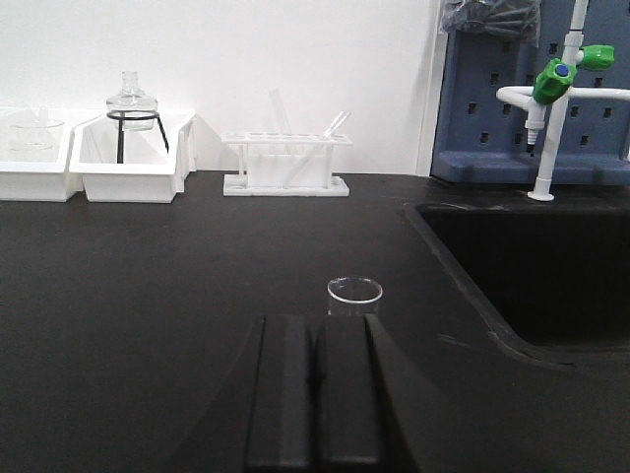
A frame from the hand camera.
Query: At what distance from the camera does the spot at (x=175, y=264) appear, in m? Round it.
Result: about 0.57 m
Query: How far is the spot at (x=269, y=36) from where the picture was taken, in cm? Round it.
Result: about 89 cm
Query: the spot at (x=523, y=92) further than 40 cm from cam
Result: yes
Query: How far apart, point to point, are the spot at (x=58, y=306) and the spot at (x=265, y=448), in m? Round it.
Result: about 0.47 m
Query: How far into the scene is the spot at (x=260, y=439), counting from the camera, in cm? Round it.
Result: about 7 cm
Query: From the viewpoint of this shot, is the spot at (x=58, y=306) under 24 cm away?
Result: no
